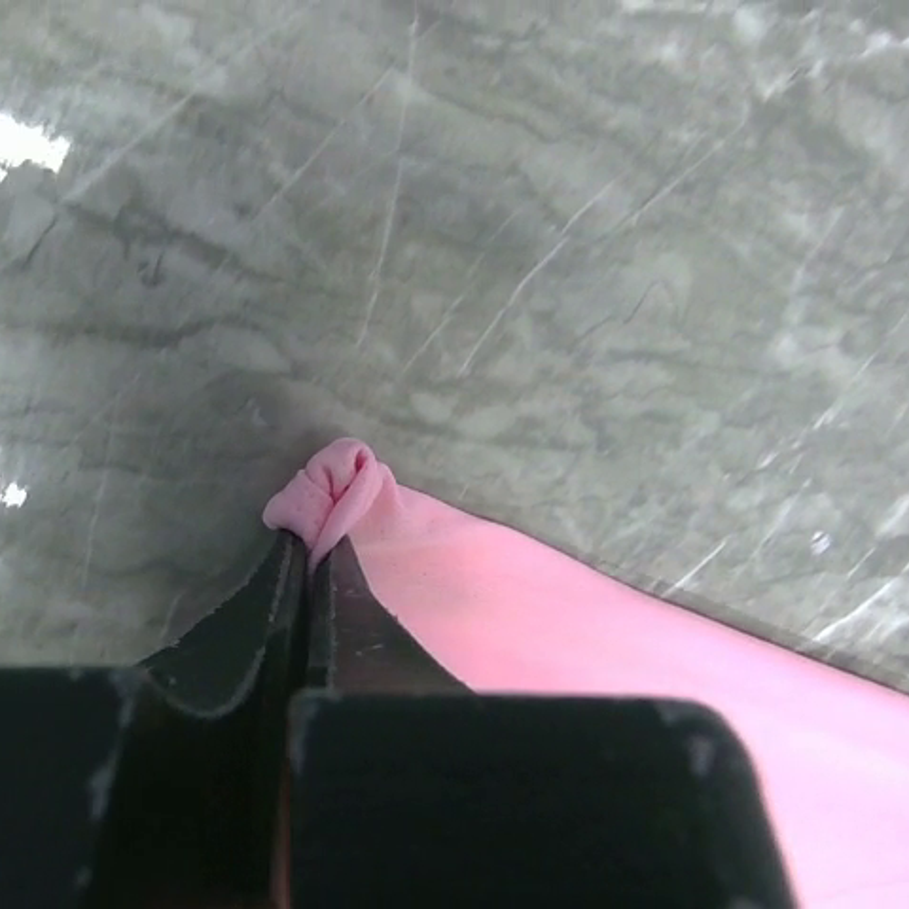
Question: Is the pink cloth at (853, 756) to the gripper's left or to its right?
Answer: The answer is right.

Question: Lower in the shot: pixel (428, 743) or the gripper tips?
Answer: In the shot, pixel (428, 743) appears lower than the gripper tips.

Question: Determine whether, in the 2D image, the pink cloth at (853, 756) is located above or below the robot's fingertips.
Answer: In the 2D image, the pink cloth at (853, 756) is below the robot's fingertips.

